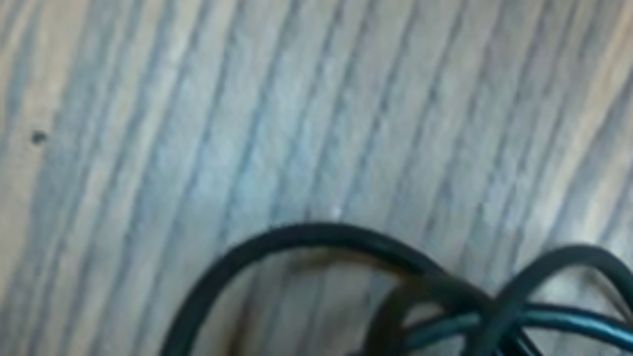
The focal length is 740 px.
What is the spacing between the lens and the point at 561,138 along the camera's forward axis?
0.522 feet

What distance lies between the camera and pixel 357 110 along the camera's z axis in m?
0.161

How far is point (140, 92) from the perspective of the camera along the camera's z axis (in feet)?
0.532

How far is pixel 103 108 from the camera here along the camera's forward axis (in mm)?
162

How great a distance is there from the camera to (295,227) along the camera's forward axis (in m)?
0.156

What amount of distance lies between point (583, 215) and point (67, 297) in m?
0.109

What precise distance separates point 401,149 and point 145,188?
5.5 centimetres

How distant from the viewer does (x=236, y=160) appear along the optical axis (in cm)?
16.0

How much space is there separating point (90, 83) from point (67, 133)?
0.041ft

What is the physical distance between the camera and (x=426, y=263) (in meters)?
0.155

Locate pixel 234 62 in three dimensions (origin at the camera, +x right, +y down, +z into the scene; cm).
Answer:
(-1.8, -2.5, 16.3)

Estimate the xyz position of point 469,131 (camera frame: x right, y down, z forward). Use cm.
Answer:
(3.1, -1.0, 16.0)

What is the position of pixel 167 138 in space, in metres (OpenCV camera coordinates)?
(-0.033, -0.009, 0.161)

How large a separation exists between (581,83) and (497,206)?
0.102 feet

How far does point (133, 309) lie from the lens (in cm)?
15.6

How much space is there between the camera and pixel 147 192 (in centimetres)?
15.9

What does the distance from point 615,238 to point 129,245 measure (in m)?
0.100
